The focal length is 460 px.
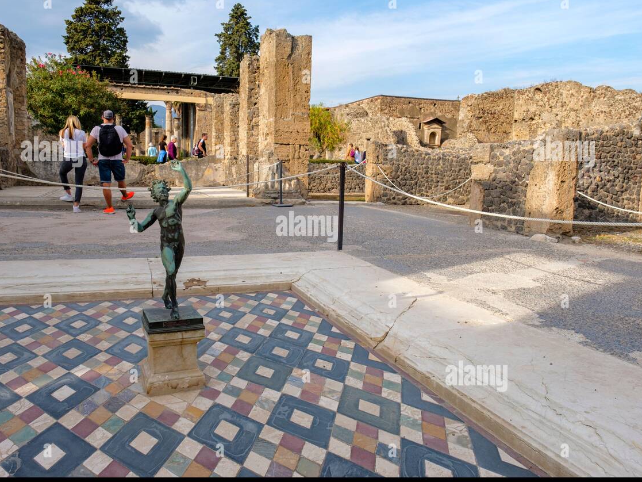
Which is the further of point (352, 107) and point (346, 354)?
point (352, 107)

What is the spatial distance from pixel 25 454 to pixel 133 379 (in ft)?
2.08

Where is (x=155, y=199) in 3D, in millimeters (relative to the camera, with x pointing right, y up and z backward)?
(-873, 216, -2405)

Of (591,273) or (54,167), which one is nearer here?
(591,273)

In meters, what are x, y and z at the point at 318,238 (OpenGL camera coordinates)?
(-0.03, 0.03, -6.33)

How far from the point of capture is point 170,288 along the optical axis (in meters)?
2.45

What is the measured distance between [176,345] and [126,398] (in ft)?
1.10

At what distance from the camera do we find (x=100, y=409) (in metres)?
2.08

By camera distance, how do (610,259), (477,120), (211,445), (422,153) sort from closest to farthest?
(211,445) < (610,259) < (422,153) < (477,120)

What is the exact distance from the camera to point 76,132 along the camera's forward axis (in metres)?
7.53

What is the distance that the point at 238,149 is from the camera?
16.2m

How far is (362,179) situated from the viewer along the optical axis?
1730 centimetres

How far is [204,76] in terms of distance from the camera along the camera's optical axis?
28.7 meters

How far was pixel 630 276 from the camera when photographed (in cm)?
468

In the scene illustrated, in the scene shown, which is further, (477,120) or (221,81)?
(221,81)

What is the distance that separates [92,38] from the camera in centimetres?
3094

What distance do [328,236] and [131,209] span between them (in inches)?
171

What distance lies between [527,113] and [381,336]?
19.9m

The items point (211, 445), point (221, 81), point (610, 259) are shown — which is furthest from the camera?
point (221, 81)

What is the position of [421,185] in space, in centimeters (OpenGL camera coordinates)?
(268, 149, -1251)

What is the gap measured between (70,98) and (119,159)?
14939mm

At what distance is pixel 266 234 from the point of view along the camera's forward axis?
20.9 ft

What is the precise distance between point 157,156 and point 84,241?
12591mm
